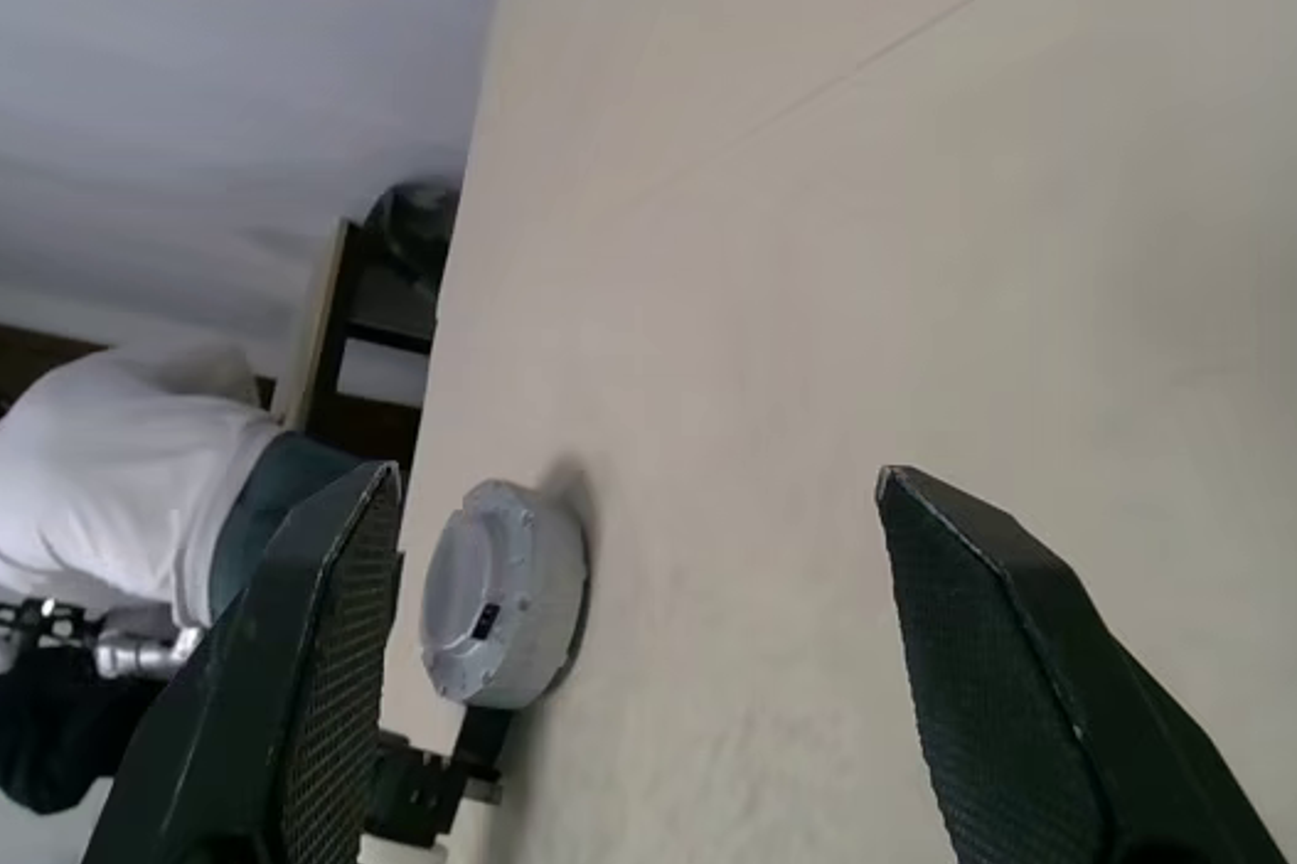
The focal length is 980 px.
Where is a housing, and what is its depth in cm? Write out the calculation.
Pixel: (495, 596)
Edges: (479, 707), (533, 490)
Span in pixels = √((533 - 479)² + (707 - 490)²) = 224 px
Physical span ≈ 8.6 cm
Depth = focal length × physical span / span in pixels = 980 × 8.6 / 224 = 37.6 cm
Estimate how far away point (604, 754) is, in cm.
32.2
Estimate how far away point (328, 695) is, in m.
0.075
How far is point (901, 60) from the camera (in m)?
0.256
